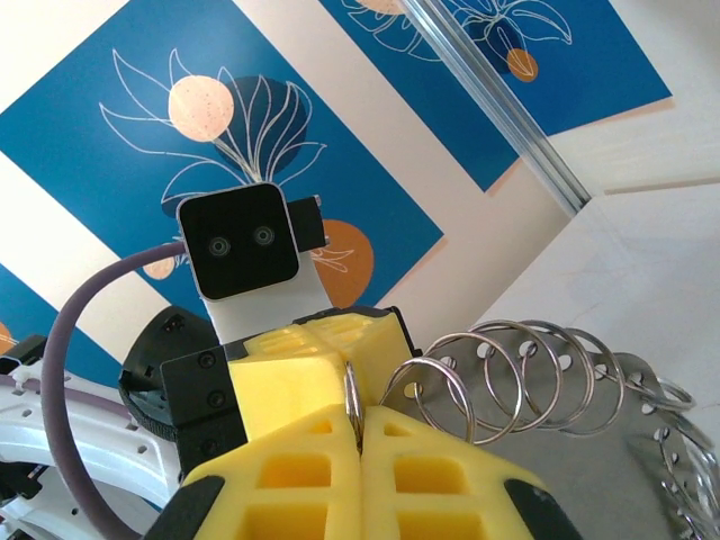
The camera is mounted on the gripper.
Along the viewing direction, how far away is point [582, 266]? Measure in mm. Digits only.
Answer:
647
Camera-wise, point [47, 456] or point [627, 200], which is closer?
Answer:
point [47, 456]
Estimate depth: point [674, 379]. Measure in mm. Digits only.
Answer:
405
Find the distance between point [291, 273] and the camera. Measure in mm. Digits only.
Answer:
182
